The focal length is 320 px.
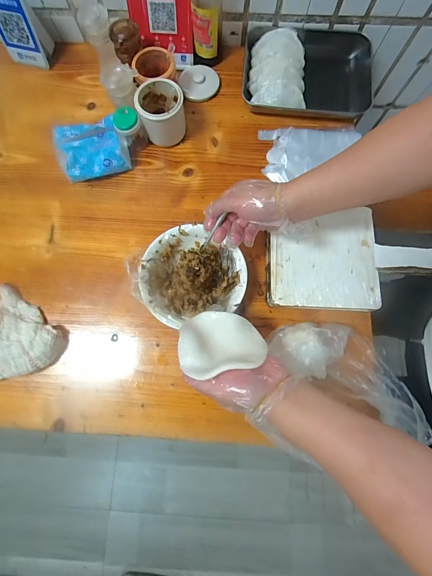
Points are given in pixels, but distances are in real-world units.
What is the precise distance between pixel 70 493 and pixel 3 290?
38.44 inches

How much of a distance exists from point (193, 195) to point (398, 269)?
38.5cm

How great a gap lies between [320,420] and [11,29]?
2.811ft

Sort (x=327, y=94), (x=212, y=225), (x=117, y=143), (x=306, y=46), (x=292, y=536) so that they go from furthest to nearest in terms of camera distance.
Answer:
1. (x=292, y=536)
2. (x=327, y=94)
3. (x=306, y=46)
4. (x=117, y=143)
5. (x=212, y=225)

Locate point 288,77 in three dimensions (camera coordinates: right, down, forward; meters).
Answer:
(0.144, -0.426, 0.584)

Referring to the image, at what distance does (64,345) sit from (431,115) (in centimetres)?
60.5

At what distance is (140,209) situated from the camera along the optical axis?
0.593 m

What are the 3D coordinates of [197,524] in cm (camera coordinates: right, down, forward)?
(-6.2, 75.2, 116.2)

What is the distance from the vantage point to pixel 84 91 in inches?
24.85

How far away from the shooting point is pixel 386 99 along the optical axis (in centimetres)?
77.7

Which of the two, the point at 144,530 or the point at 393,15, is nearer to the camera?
the point at 393,15

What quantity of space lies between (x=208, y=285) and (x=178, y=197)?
189 mm

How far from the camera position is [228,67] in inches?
24.84

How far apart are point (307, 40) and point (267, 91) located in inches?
6.50

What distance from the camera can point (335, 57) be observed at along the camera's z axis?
0.632 m

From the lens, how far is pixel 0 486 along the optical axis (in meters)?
1.208

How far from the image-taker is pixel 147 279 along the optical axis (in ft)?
1.691

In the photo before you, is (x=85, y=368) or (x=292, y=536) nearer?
(x=85, y=368)

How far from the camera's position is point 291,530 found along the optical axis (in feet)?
3.787

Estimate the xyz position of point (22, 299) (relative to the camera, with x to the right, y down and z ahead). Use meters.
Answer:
(-0.343, 0.013, 0.565)

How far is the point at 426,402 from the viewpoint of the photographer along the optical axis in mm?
533

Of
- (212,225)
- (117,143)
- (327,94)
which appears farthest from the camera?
(327,94)

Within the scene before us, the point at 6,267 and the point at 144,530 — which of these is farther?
the point at 144,530
